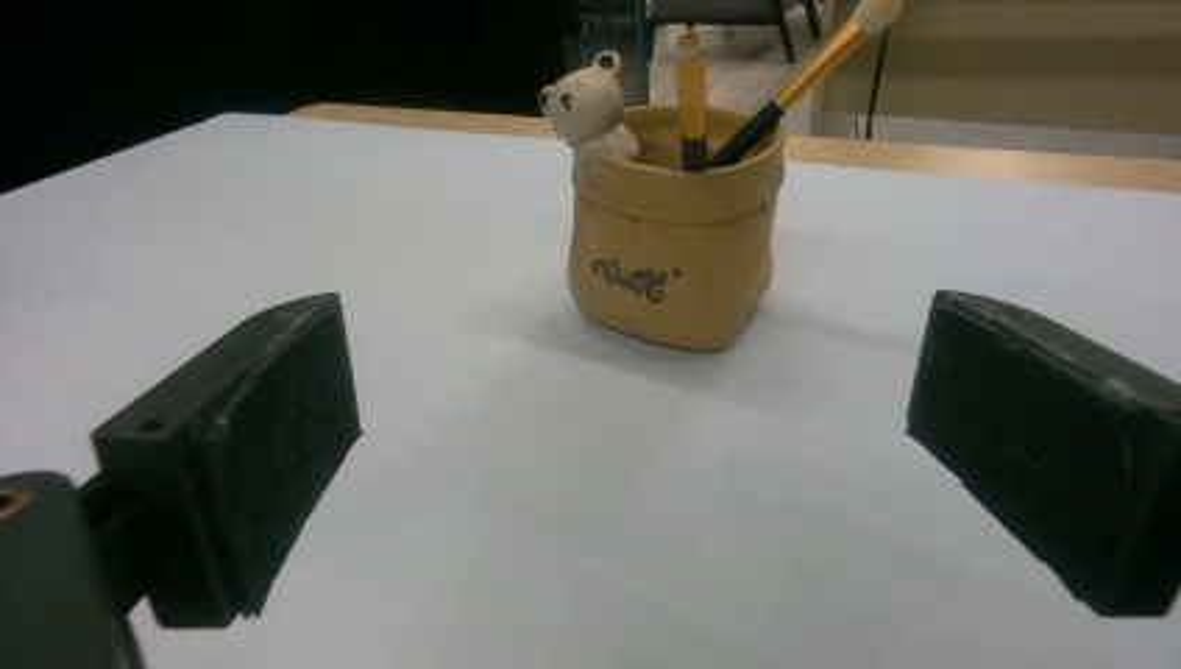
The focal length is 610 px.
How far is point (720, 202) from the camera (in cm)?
20.2
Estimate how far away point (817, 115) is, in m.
1.479
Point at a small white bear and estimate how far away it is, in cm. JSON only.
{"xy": [580, 104], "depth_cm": 20.6}
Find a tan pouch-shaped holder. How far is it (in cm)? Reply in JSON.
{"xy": [669, 241], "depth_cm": 21.4}
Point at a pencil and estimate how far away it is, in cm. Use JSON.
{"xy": [692, 54], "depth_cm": 16.7}
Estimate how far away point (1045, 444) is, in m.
0.071
